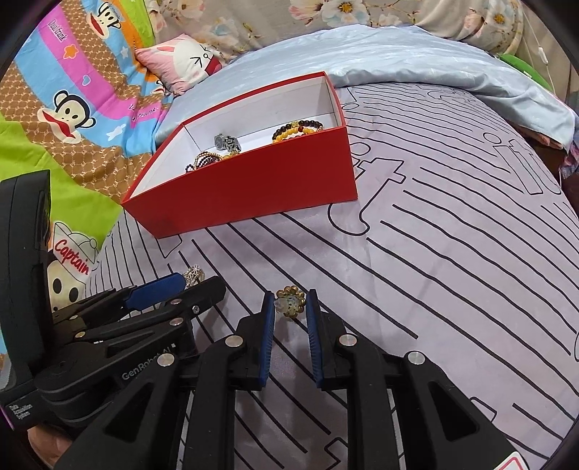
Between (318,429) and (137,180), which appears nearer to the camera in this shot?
(318,429)

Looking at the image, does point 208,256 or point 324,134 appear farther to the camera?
point 208,256

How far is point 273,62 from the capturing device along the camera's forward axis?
0.519m

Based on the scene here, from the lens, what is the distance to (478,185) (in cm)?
14.0

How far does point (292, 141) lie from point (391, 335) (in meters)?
0.133

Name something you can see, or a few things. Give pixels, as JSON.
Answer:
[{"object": "gold ring", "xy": [290, 301]}]

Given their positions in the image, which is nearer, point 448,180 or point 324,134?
point 324,134

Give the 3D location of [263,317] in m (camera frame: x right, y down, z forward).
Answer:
(-0.012, 0.033, 0.096)

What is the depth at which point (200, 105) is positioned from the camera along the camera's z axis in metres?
0.424

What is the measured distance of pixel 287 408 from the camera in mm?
106

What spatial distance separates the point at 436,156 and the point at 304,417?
239mm

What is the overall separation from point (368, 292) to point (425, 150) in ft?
0.521

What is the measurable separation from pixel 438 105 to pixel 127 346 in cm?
39.9

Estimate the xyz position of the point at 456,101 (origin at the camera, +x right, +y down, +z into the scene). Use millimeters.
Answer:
(256, -220, 222)

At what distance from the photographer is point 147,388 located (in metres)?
0.051

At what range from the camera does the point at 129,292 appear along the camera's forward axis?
0.136m

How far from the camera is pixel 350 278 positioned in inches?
5.60

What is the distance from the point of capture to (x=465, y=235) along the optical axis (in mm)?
126
